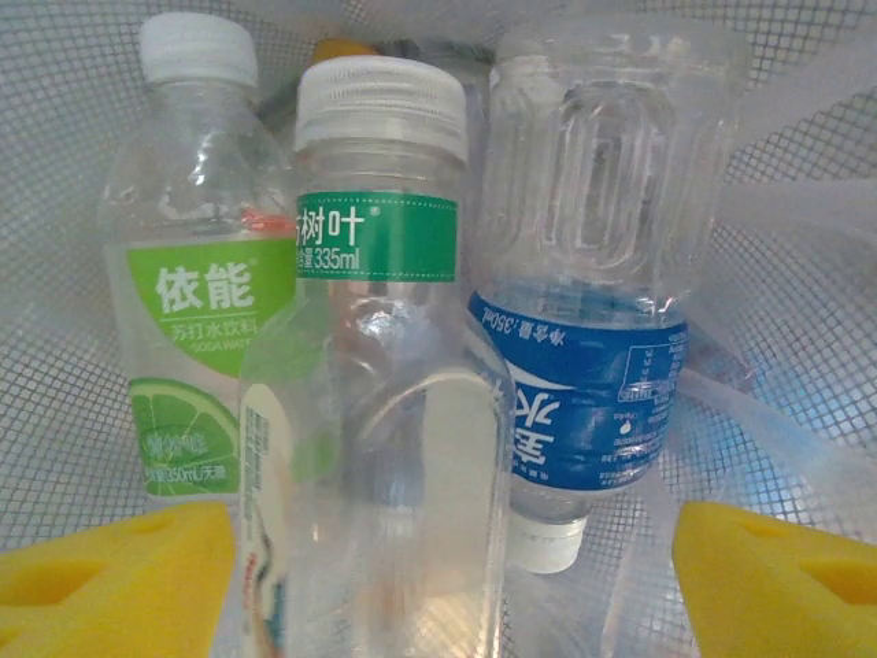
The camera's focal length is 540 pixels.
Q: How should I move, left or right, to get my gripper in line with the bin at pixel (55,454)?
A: left
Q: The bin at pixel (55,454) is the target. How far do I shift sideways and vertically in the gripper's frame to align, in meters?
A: left by 0.209 m; down by 0.109 m
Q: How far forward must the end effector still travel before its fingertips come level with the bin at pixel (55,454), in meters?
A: 0.154 m
